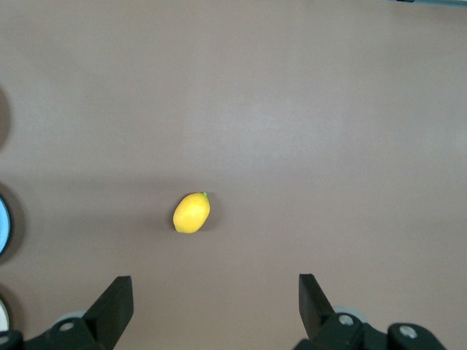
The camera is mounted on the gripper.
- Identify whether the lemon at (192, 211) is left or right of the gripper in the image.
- Left
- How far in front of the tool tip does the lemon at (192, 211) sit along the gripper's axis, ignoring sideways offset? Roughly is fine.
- About 38 centimeters
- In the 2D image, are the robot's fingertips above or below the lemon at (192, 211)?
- Below
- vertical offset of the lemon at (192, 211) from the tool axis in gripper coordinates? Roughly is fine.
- Down: 5 centimeters
